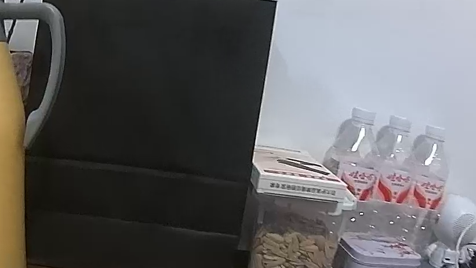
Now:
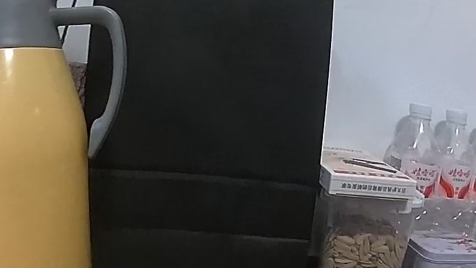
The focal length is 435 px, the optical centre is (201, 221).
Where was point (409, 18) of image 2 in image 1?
[359, 23]
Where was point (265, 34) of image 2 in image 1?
[206, 33]
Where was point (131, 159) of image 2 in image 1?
[70, 149]
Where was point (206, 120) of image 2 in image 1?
[143, 115]
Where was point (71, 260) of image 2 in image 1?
[4, 245]
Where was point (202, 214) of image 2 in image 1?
[135, 206]
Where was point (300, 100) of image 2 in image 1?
[236, 100]
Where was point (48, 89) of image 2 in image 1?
out of view
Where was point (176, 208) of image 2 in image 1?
[110, 198]
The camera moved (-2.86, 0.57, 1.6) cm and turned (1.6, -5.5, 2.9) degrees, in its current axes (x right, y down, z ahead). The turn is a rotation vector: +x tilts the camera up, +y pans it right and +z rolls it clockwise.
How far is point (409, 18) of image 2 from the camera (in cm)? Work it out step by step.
Match in image 1: (359, 23)
Lens distortion: too large to triangulate
Depth by eye ≈ 49.9 cm
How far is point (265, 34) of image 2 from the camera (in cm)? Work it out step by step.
Match in image 1: (206, 33)
Lens distortion: too large to triangulate
Depth by eye ≈ 41.0 cm
